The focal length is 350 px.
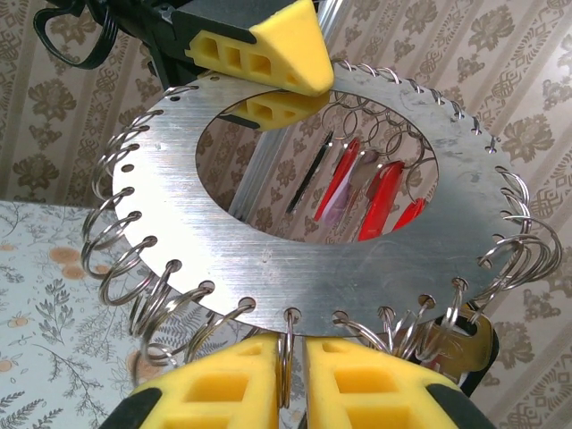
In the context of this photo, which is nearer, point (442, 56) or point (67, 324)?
point (67, 324)

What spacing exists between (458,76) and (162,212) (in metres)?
0.640

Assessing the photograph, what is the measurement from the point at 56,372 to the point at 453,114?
1.355ft

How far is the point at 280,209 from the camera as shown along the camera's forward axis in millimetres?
874

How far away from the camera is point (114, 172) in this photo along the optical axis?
11.2 centimetres

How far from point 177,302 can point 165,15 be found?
12.9 cm

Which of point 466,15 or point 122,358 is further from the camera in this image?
point 466,15

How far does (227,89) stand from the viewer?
0.151 m

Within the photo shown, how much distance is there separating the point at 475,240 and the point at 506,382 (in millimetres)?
542

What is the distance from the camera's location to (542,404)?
475 mm

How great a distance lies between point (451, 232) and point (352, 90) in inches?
3.29

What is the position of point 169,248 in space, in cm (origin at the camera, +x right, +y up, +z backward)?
(-3.2, -0.9, -9.4)

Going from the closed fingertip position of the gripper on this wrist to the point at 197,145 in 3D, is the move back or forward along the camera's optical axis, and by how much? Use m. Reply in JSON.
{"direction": "forward", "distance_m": 0.031}

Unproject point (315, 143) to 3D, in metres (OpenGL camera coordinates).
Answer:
(0.063, 0.164, -0.812)

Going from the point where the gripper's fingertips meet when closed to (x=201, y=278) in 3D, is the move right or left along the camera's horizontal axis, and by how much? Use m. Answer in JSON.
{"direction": "left", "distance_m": 0.023}

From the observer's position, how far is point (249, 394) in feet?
0.200

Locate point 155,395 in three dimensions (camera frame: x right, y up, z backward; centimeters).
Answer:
(-2.4, -3.2, -6.1)

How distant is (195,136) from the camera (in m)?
0.127

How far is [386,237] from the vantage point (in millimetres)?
97

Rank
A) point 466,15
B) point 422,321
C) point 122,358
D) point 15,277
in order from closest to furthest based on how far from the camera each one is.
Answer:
point 422,321 → point 122,358 → point 15,277 → point 466,15

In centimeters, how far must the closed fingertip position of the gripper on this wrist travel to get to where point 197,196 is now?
5.2

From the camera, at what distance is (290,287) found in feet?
0.286

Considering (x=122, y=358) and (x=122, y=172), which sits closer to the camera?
(x=122, y=172)

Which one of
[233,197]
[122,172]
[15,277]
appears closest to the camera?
[122,172]

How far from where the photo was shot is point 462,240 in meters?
0.098

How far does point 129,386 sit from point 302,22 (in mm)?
385

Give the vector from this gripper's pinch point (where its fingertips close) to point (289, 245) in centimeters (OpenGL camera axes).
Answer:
(-0.1, 2.7, -0.2)
